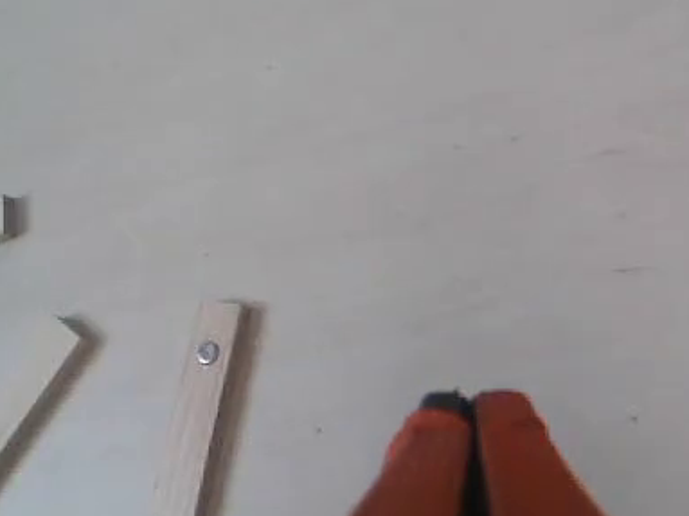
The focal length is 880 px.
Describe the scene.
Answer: An orange and black gripper hovers over a pale, lightly marked surface. Light wooden pieces lie toward the left, one of them with a round metal fastener near its end. The rest of the surface is mostly empty.
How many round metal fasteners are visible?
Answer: Just one
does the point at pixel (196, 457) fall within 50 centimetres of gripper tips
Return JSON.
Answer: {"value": true}
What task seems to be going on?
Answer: Perhaps handling wooden pieces
